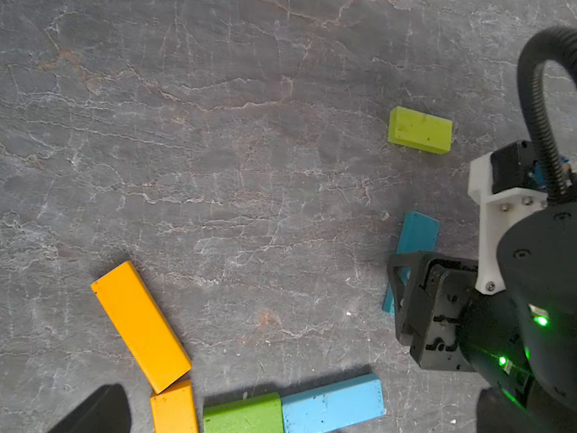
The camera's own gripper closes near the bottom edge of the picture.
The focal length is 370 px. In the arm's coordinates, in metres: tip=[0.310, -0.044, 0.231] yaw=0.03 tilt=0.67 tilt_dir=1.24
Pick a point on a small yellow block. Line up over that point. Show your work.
Small yellow block: at (421, 131)
Where the gripper would land: (227, 305)
Error right in the image ≈ 0.176 m
Error up in the image ≈ 0.146 m
Image right, in the arm's axes = (cos(yaw), sin(yaw)) = (cos(0.03), sin(0.03)) = (1.000, 0.030)
Image up, in the arm's axes = (-sin(yaw), cos(yaw)) = (-0.030, 1.000)
Move = error right * image right + error up * image up = 0.176 * (1.000, 0.030) + 0.146 * (-0.030, 1.000) = (0.172, 0.151) m
Target = tip + move = (0.310, -0.044) + (0.172, 0.151) = (0.482, 0.107) m
Distance to move = sqrt(0.172^2 + 0.151^2) = 0.229 m
Lined up before moving (within 0.02 m)? 0.229 >= 0.02, so no
